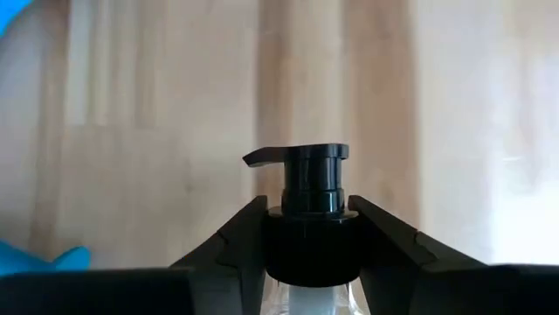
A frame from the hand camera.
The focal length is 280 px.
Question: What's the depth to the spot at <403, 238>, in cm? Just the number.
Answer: 7.0

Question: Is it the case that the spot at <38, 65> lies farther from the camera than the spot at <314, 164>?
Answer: Yes

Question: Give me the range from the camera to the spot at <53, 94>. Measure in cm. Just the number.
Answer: 12.8

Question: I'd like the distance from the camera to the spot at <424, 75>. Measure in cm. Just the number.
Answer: 15.1

